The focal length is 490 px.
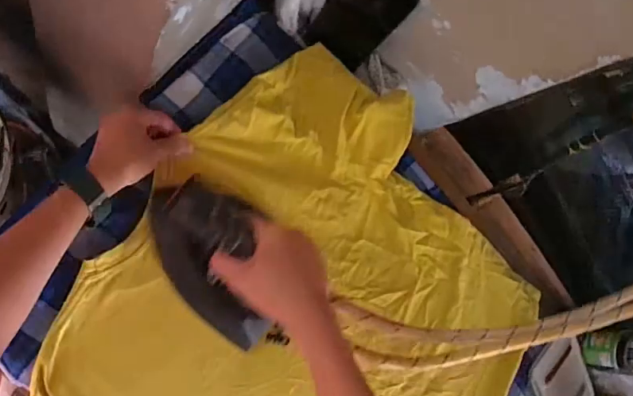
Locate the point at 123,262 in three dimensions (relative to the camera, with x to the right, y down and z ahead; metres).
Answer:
(-0.201, 0.066, 0.484)

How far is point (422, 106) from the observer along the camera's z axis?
65.2cm

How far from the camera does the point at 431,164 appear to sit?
28.74 inches

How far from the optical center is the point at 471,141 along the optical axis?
0.742 metres

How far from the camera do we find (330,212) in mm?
589

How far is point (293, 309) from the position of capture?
1.312 ft

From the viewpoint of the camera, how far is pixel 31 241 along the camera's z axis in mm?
333

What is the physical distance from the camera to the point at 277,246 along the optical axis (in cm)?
41.8

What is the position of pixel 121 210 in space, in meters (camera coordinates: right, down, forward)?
(-0.203, 0.012, 0.485)

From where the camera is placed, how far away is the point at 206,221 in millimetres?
412

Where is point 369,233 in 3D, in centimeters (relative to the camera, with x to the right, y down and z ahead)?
(6.7, 4.3, 61.6)

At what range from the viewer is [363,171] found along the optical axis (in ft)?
2.007
